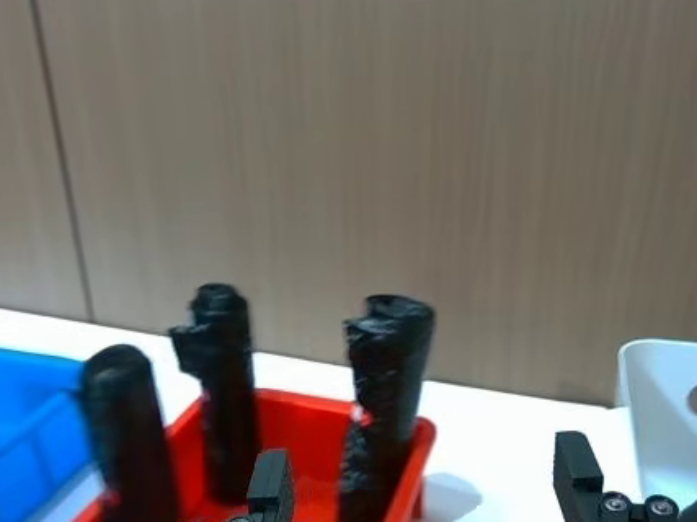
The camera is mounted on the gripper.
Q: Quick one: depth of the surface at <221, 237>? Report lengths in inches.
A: about 25.5 in
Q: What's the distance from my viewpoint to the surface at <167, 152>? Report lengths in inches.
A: about 25.1 in
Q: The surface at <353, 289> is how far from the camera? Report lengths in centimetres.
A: about 61.8 cm
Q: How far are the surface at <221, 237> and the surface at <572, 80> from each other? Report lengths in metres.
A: about 0.360 m
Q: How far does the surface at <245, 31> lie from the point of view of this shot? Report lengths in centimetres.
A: about 56.8 cm
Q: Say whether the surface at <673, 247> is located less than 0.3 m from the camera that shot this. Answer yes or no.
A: no
